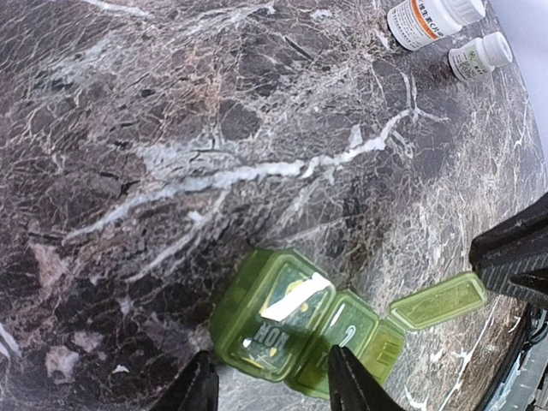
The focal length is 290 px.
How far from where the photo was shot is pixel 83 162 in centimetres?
8.3

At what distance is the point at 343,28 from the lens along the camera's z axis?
0.14 m

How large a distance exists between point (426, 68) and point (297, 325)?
0.612 ft

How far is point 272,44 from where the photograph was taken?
0.12 metres

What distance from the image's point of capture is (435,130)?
16.7cm

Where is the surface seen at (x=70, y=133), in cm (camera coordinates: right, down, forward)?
(-6.5, -2.5, 8.1)

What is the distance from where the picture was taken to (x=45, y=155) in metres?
0.08

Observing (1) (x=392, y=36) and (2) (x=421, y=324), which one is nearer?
(2) (x=421, y=324)

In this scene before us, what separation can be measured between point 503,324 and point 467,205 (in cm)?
18.9

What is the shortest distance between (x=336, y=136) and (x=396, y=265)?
7.5 cm

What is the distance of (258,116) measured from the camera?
11.1cm

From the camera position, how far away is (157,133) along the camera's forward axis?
94 millimetres

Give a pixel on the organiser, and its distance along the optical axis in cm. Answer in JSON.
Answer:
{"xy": [282, 312], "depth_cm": 8.6}

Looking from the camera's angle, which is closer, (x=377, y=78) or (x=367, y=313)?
(x=367, y=313)

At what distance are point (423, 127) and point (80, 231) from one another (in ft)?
0.61

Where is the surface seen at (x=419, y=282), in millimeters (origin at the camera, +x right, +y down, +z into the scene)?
(92, 46, 156)

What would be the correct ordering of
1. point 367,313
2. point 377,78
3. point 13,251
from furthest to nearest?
point 377,78 → point 367,313 → point 13,251

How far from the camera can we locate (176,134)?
97 millimetres
